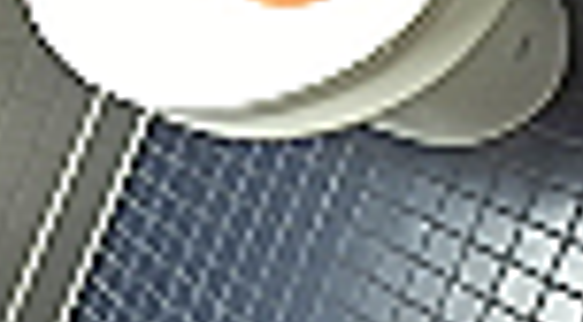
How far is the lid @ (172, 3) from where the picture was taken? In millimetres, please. 548 mm, roughly.
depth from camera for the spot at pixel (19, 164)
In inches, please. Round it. 43 in from the camera.
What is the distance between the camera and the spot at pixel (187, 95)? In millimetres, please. It's roughly 517 mm from the lens.
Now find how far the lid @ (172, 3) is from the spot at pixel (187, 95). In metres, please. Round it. roughly 0.09 m
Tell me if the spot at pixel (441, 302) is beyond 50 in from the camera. No.
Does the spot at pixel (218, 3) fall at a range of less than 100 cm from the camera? Yes.
